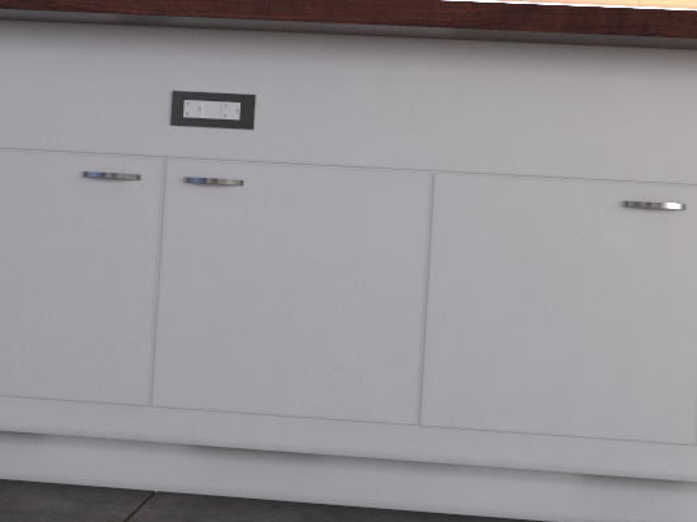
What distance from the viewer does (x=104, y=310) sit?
2227 millimetres

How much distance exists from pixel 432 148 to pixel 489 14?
278 millimetres

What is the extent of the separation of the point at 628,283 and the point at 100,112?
41.7 inches

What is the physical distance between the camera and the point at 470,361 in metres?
2.19

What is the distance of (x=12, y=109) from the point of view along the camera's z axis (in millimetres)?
2230

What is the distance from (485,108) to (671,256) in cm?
44

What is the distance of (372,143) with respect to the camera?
7.18 feet

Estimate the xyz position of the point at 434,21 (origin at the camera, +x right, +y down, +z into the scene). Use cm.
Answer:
(16, -43, 206)

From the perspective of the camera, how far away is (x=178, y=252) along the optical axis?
7.27ft

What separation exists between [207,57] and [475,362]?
78cm

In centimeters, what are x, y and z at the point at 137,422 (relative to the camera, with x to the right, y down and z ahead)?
(-41, 31, 223)

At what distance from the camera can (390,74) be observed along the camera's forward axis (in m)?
2.18

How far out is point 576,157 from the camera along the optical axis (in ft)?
7.11

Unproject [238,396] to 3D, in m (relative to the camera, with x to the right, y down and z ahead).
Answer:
(-0.21, 0.26, 2.21)

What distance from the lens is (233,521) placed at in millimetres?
2092

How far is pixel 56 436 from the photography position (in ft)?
7.54

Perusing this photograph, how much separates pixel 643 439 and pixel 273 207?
818mm

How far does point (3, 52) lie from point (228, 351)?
0.73m
